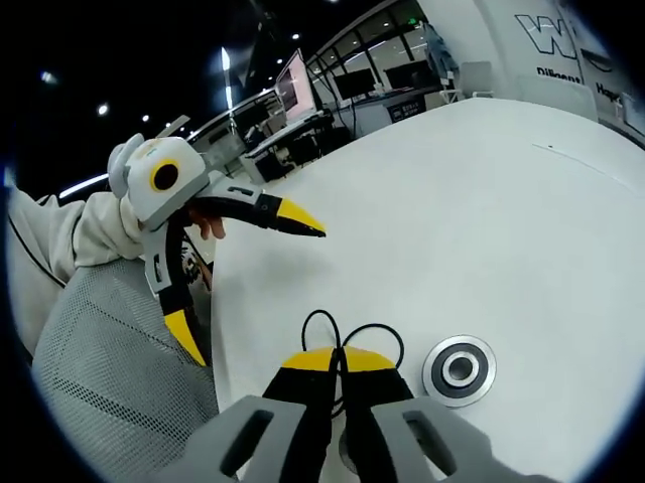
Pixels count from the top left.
Guess how far pixel x=320, y=303 is from the lens.
[A] 87 mm
[B] 180 mm
B
i need the depth for pixel x=410, y=183
[A] 126 mm
[B] 266 mm
B
Find the distance between pixel x=460, y=273 and the camera.
[A] 142 mm
[B] 542 mm
[C] 1058 mm
[D] 277 mm
A
